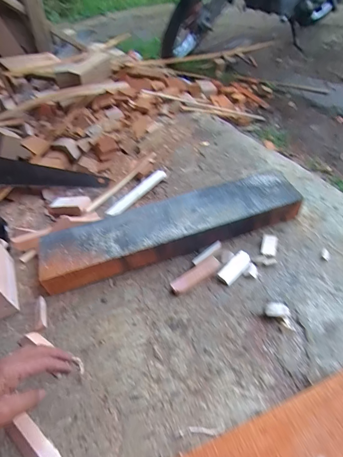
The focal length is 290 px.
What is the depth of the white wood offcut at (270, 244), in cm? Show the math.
Endpoints: (269, 234), (269, 256)
Real span ~ 4.8 cm
Span in pixels = 256 - 234 = 22 px
Depth = focal length * real span / span in pixels = 290 * 4.8 / 22 = 63.3 cm
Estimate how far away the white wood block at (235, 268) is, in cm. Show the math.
Endpoints: (248, 254), (222, 281)
Real span ~ 7.9 cm
Span in pixels = sqrt((248 - 222)**2 + (281 - 254)**2) = 37 px
Depth = focal length * real span / span in pixels = 290 * 7.9 / 37 = 61.9 cm
